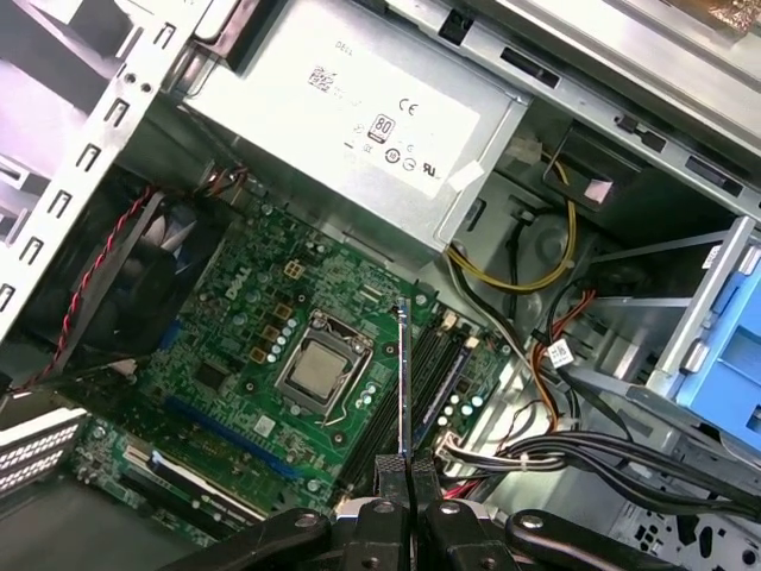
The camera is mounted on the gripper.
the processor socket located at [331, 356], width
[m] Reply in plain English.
About 0.051 m.

